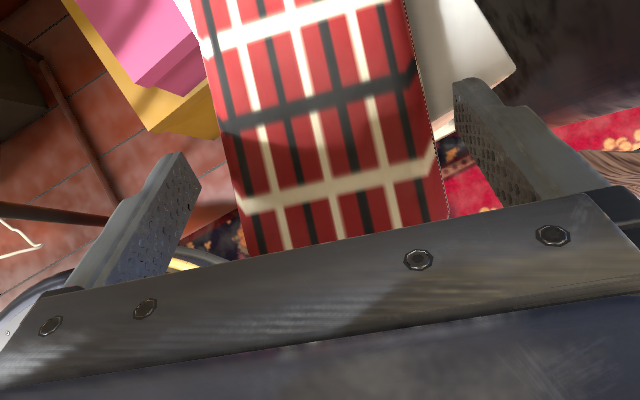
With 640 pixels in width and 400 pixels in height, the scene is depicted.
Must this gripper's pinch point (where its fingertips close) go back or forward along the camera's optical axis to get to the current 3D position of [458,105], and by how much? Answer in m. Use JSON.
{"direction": "back", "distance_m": 0.019}

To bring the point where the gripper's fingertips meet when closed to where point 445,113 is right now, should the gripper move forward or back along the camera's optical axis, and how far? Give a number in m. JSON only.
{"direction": "forward", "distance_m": 0.035}

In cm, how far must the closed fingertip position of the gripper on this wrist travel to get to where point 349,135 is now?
1.7

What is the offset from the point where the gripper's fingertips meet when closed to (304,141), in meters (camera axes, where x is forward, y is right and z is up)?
(0.012, -0.005, 0.001)

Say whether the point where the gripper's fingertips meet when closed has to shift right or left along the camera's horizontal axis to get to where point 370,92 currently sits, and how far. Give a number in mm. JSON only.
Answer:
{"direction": "right", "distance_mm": 23}

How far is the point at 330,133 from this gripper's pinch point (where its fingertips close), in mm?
12

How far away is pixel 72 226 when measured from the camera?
2.770ft

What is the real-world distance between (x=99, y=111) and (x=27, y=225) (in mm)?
322

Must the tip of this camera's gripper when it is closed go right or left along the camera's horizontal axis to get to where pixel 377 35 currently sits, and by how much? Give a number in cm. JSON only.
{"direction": "right", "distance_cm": 2.6}

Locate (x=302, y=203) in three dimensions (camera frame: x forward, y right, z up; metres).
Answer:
(0.168, -0.008, -0.002)

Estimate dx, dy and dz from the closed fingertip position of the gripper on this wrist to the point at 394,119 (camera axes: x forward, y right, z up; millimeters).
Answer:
(5, 34, 9)

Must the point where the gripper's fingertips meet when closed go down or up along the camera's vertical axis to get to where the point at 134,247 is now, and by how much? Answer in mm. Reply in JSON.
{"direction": "down", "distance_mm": 39}

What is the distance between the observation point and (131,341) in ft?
0.211

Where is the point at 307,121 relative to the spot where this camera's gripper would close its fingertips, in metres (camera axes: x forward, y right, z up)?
(0.011, -0.004, 0.010)

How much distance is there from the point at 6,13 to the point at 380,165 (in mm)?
1055

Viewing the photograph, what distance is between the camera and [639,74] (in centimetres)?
26.9

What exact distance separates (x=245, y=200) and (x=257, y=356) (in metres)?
0.123

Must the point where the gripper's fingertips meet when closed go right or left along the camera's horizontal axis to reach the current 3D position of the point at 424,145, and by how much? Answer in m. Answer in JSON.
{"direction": "right", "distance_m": 0.047}

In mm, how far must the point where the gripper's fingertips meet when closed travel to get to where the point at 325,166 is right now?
15

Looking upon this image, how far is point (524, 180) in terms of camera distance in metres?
0.090
